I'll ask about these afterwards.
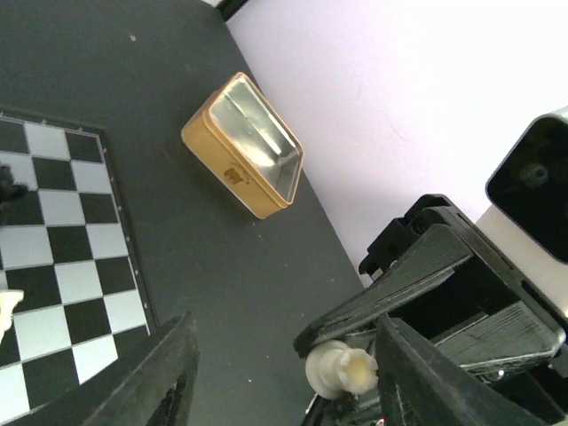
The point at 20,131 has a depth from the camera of 286 millimetres.
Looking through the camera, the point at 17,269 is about 245 millimetres away.
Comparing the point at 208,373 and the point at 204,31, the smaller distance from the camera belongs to the point at 208,373.
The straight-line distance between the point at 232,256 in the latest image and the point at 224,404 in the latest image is 173 millimetres.
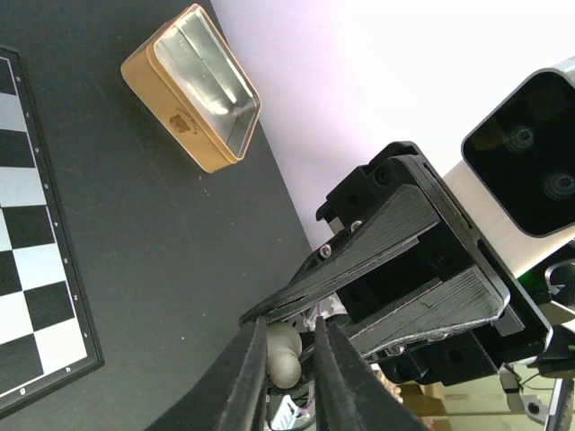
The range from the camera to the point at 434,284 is 119 millimetres.
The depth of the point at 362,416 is 52 millimetres.
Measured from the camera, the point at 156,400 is 345 millimetres away.
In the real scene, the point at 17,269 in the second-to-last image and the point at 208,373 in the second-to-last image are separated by 199 millimetres, point to point.
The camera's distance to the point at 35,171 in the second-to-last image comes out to 282 millimetres.
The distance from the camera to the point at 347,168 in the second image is 736 millimetres.
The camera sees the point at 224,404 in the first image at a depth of 354 millimetres.
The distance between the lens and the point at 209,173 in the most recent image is 518 millimetres.
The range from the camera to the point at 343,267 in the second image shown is 113 millimetres.
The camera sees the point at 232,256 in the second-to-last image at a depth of 456 millimetres.
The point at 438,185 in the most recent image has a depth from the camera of 152 millimetres.
